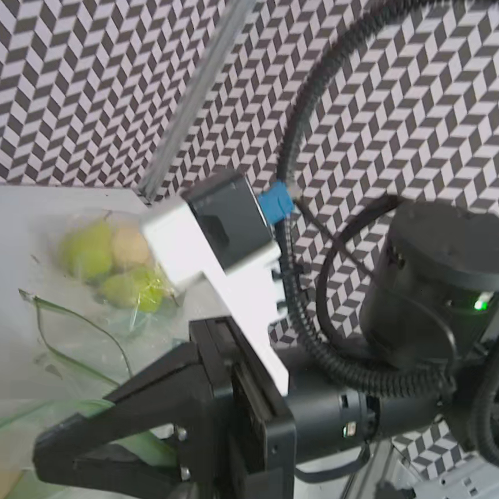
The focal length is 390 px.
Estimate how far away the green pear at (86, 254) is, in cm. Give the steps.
Physical span ≈ 8.5 cm
Endpoints: (63, 265), (111, 243)
Span in pixels = √((111 − 63)² + (265 − 243)²) = 53 px
Depth = focal length × physical span / span in pixels = 390 × 8.5 / 53 = 62.5 cm
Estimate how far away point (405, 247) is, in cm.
16.4
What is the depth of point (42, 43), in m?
0.546
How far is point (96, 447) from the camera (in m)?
0.174
